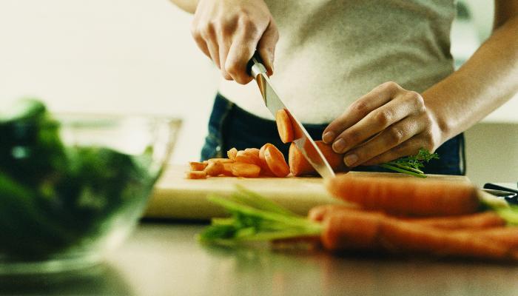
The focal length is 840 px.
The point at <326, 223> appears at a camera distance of 68.9 centimetres.
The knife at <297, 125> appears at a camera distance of 110.9 centimetres.
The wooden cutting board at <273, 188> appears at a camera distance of 94.2 centimetres.
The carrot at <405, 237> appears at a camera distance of 68.8 centimetres.
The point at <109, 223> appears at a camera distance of 64.4 centimetres.
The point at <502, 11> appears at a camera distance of 155.3 centimetres.
